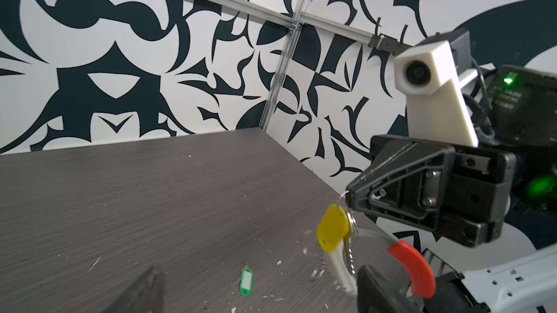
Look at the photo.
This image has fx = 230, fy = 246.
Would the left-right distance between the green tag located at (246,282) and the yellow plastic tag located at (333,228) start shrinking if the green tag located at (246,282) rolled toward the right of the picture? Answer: yes
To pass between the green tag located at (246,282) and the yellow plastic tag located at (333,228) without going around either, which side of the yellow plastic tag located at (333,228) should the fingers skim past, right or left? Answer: left
